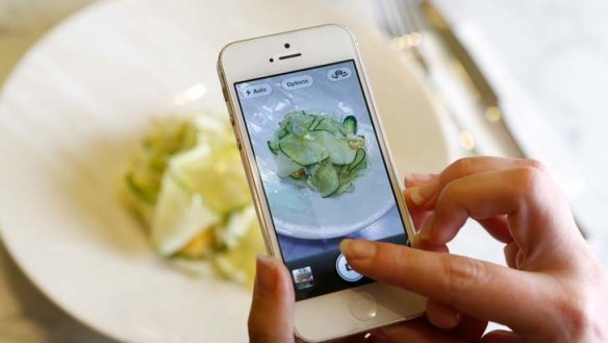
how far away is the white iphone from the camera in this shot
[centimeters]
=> 43
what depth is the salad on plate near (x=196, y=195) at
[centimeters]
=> 56
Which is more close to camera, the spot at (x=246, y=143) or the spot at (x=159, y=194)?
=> spot at (x=246, y=143)
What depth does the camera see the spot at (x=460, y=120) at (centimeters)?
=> 63
